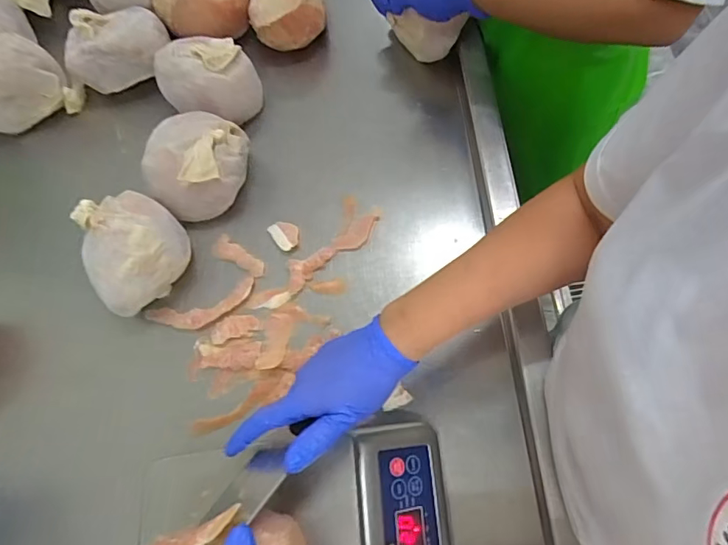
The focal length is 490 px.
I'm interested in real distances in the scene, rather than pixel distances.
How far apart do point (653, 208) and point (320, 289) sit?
427 mm

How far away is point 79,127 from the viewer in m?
0.82

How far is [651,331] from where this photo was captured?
26.8 cm

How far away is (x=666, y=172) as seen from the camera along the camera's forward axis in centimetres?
26.6

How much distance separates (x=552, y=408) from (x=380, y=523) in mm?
191

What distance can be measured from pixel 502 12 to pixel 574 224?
276 mm

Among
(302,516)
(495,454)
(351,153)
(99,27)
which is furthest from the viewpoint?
(99,27)

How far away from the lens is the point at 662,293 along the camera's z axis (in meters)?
0.26

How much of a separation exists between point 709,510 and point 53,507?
73.3cm

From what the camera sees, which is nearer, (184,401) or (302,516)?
(302,516)

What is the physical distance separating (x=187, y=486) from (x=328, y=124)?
1.552 feet

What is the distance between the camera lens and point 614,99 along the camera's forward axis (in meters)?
0.66

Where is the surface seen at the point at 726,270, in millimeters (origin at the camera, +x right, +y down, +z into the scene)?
(179, -1, 219)

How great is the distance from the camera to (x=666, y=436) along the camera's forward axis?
256mm

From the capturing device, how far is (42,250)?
2.803 feet

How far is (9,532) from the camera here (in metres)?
0.66

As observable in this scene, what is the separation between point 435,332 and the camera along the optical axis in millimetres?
411

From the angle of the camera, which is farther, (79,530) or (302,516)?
(79,530)

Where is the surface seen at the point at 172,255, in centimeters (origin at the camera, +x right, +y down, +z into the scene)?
(-21.8, -2.3, 61.6)

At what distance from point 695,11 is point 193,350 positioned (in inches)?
26.46

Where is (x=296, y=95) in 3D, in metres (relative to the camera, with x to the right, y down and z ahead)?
(-0.096, -0.269, 0.744)

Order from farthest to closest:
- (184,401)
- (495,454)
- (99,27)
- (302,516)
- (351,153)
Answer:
(99,27), (351,153), (184,401), (495,454), (302,516)

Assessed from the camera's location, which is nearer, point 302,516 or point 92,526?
point 302,516
